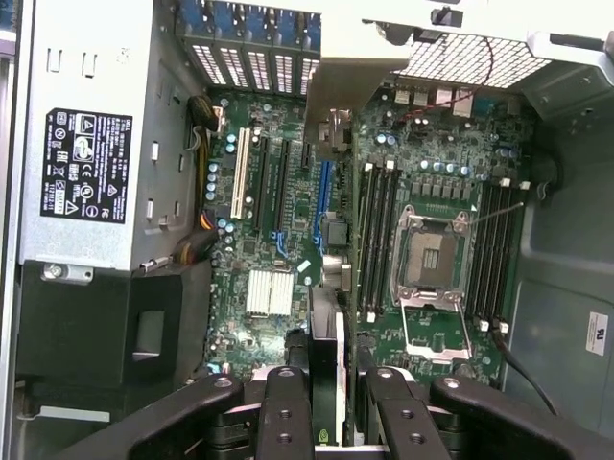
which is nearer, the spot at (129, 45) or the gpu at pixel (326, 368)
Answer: the gpu at pixel (326, 368)
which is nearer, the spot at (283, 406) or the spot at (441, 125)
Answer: the spot at (283, 406)
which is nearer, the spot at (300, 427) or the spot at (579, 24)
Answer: the spot at (300, 427)
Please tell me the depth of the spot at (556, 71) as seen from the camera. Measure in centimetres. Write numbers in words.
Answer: twenty-eight centimetres
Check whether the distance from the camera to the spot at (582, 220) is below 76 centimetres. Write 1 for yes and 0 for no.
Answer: 1
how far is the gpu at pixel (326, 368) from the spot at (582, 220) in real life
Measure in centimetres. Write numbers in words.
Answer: twenty-nine centimetres
